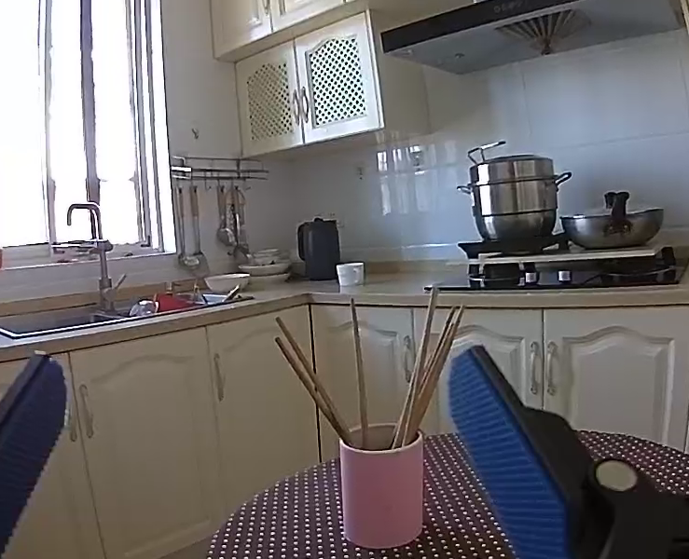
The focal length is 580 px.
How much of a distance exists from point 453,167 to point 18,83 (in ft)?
5.529

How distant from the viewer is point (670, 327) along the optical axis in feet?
3.984

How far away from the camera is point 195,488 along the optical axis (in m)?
1.565

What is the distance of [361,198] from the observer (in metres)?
2.471

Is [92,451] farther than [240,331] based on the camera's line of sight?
No

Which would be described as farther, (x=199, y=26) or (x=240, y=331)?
(x=199, y=26)

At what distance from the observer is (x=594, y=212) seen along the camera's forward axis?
1489 mm

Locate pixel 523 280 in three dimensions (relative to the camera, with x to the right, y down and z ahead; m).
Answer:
(0.524, 0.014, 1.620)

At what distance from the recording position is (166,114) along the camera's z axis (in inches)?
84.67

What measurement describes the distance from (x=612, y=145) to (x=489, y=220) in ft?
1.724

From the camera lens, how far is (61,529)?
48.57 inches

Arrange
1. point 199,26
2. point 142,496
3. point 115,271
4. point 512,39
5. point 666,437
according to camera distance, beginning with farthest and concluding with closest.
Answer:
point 199,26
point 115,271
point 512,39
point 142,496
point 666,437

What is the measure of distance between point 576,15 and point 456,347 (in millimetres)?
1008

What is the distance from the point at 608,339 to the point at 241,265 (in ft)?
5.060

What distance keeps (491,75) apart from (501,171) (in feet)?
1.768

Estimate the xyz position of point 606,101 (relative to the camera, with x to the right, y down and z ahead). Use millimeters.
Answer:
(906, -564, 1729)

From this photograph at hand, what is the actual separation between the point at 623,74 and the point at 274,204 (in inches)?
62.52

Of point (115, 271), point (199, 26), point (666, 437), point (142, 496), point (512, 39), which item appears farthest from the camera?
point (199, 26)

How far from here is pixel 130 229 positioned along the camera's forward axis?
216.5cm

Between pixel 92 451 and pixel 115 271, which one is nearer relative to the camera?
pixel 92 451

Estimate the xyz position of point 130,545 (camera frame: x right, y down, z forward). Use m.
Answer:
(-0.559, 0.761, 1.393)

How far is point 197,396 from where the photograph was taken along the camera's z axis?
1567mm

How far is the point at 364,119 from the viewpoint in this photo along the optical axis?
2015mm
